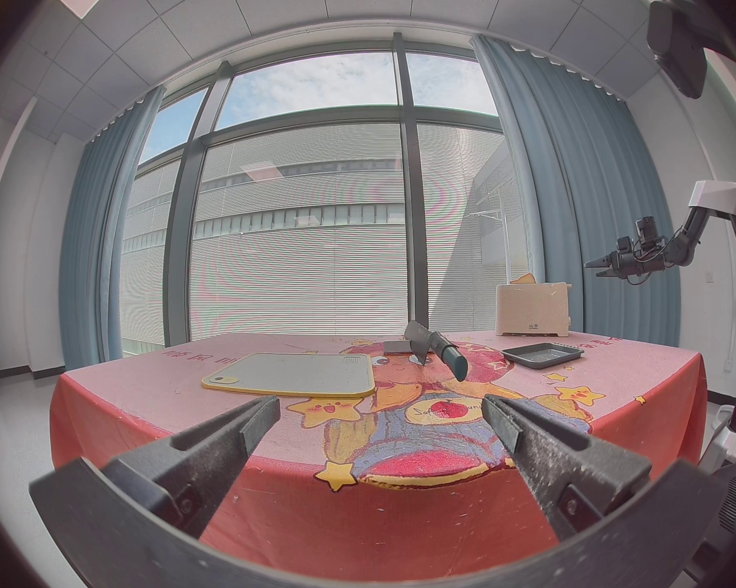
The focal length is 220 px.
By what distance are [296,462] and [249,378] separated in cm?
18.7

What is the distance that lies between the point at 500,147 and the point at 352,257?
110.0cm

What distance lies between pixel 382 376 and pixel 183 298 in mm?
1351

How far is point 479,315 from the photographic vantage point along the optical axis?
3.459 ft

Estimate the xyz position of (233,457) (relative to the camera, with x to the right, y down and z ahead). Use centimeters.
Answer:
(-4.9, 6.0, 6.0)

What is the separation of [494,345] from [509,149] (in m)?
1.094

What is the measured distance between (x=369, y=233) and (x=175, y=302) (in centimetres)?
116.9

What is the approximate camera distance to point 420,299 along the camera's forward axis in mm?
941

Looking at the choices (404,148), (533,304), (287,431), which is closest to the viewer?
(287,431)

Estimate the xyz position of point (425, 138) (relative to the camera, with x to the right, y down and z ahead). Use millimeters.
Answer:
(321, -881, 1050)

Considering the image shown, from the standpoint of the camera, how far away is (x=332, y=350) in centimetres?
47.4

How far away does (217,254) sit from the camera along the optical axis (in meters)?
1.097

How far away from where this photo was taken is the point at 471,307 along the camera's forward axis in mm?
1054

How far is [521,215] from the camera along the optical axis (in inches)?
39.61

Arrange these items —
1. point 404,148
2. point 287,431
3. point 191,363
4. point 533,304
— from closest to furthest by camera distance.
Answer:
point 287,431
point 191,363
point 533,304
point 404,148

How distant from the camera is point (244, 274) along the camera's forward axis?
43.02 inches

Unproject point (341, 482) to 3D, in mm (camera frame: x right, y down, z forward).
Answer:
(-18, 122, 114)

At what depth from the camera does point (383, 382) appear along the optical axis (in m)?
0.286

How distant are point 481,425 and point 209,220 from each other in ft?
4.952

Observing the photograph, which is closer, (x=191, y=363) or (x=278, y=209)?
(x=191, y=363)

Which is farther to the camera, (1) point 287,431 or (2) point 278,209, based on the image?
(2) point 278,209

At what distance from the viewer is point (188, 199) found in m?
1.051
